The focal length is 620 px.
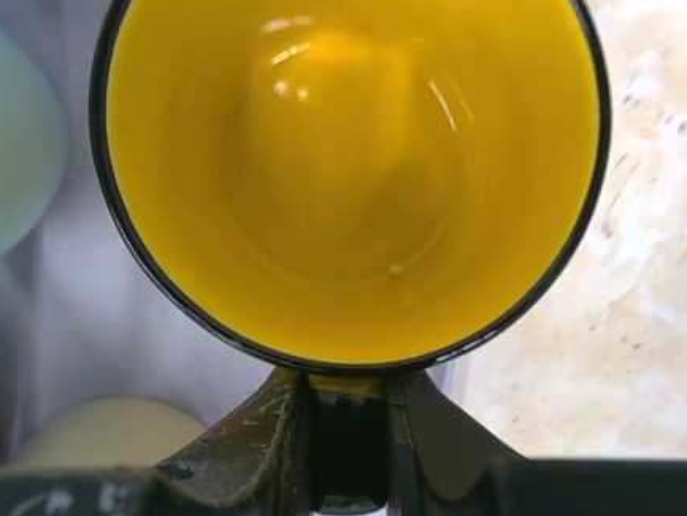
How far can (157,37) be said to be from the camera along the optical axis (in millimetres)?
110

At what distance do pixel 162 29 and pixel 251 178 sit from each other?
42 mm

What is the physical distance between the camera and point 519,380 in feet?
0.711

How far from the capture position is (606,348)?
21.4cm

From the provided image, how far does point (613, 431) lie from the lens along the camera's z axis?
0.727ft

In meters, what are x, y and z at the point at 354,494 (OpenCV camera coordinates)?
(0.002, 0.046, 0.119)

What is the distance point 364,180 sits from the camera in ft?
0.480

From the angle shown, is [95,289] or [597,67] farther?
[95,289]

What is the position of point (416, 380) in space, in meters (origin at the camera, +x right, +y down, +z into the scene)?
(0.014, 0.023, 0.116)

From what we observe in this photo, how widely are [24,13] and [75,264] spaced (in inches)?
2.99

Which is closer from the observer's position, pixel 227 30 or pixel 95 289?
pixel 227 30

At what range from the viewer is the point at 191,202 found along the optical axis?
0.417 feet

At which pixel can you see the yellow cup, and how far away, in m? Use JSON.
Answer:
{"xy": [349, 124], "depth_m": 0.145}

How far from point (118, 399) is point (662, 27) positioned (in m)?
0.215

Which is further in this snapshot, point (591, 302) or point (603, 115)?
point (591, 302)

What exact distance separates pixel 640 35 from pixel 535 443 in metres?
0.143

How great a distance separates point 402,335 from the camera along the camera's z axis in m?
0.117

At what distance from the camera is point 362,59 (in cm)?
14.0
